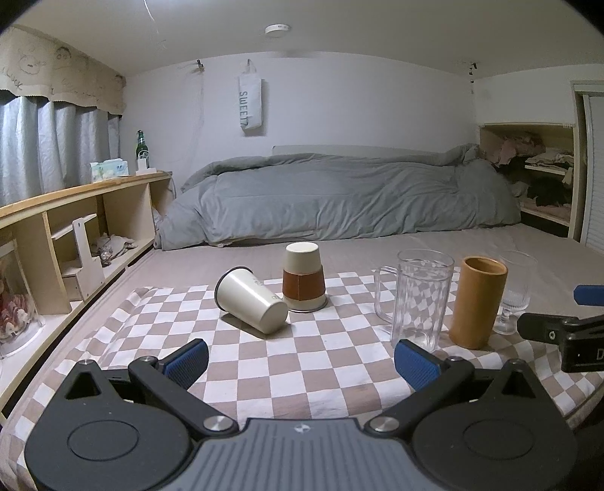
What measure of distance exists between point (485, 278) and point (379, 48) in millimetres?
1490

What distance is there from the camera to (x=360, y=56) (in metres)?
1.225

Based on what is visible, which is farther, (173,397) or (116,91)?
(116,91)

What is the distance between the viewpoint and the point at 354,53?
1.220m

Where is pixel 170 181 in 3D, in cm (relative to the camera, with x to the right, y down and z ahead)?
(-71.7, -51.2, 135.9)

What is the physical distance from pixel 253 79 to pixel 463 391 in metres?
1.512

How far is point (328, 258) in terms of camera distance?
0.960 m

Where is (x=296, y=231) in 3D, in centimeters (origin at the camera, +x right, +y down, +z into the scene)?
(-2.0, -17.6, 113.1)

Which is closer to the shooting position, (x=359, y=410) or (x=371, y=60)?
(x=359, y=410)

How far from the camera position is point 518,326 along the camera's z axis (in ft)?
0.508

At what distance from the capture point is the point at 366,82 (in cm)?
129.6

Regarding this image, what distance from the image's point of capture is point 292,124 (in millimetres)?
1353

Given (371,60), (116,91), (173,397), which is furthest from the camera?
(371,60)

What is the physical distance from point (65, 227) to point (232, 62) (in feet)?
4.031

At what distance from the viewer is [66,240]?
1.904ft

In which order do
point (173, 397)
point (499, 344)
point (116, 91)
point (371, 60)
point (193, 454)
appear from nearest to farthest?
point (193, 454) → point (173, 397) → point (499, 344) → point (116, 91) → point (371, 60)

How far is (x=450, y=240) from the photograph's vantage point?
3.535ft

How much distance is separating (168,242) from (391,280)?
2.824ft

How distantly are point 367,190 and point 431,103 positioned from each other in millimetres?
851

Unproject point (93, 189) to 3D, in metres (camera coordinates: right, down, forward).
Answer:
(-0.594, -0.247, 0.616)

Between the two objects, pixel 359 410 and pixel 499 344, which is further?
pixel 499 344

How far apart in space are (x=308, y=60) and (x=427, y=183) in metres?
0.932

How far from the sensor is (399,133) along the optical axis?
1.431m
